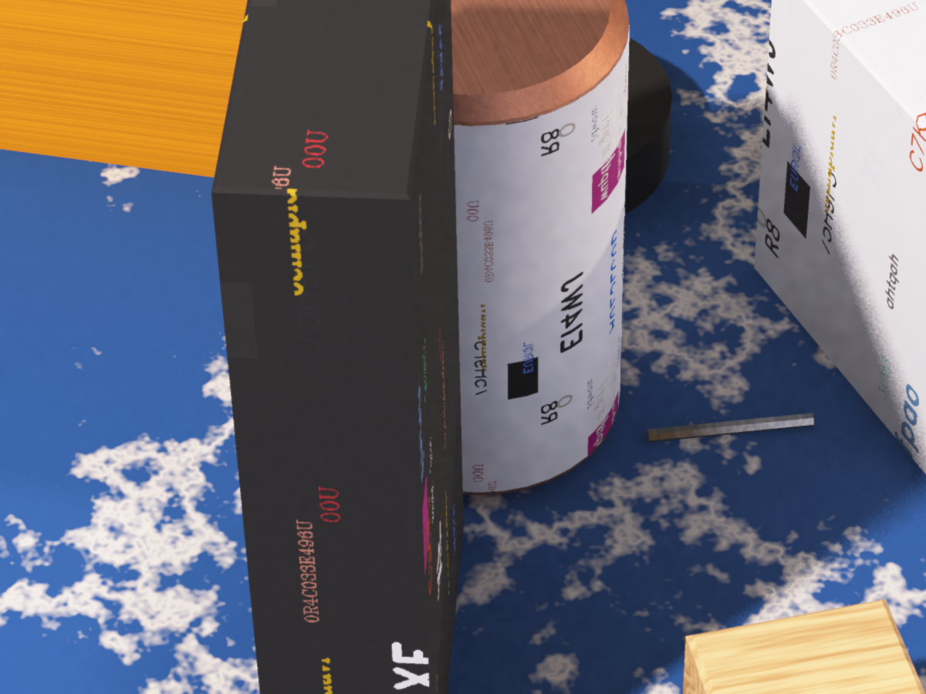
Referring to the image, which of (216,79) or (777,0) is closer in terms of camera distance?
(777,0)

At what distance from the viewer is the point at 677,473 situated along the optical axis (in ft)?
2.470

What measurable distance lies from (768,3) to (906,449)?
0.555ft

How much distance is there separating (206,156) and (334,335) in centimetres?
25.5

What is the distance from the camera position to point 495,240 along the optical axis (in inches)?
27.03

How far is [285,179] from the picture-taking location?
1.821ft

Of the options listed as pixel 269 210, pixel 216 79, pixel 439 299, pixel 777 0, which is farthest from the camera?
pixel 216 79

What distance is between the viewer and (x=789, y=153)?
0.760 metres

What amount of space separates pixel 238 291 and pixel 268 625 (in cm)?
9.2

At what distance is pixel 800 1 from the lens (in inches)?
28.63

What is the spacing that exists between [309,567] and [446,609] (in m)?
0.074

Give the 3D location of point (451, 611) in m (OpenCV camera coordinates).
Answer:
(-0.002, 0.058, 0.709)

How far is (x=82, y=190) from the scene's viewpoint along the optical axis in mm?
826

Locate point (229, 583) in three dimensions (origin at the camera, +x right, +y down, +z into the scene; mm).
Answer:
(-53, 54, 731)

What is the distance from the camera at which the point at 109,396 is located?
774mm

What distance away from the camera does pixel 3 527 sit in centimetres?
74.4

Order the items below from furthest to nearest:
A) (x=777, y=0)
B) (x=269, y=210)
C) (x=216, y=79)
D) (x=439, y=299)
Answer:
(x=216, y=79) → (x=777, y=0) → (x=439, y=299) → (x=269, y=210)

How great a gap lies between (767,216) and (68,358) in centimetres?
17.4

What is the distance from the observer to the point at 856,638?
0.661 m

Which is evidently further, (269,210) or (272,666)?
(272,666)

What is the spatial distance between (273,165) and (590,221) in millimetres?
152

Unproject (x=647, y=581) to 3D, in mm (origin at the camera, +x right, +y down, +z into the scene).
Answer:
(42, 53, 730)
